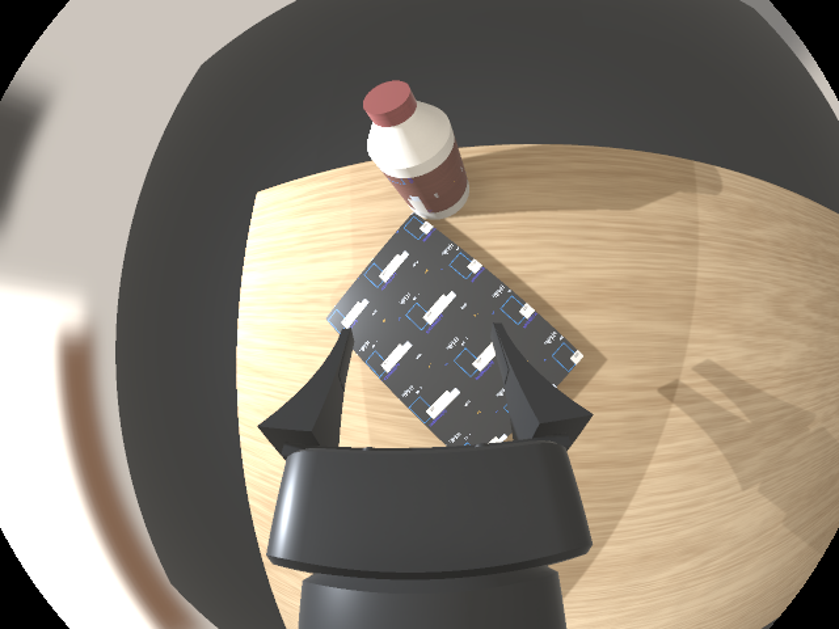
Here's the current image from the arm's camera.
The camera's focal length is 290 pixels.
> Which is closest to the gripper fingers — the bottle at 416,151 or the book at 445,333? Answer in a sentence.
Closest is the book.
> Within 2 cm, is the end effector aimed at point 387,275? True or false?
False.
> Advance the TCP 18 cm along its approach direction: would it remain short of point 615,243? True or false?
False.
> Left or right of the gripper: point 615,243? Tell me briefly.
Right, I think.
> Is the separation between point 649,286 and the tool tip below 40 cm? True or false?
True.
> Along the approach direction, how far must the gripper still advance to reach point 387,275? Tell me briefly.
10.8 cm more.
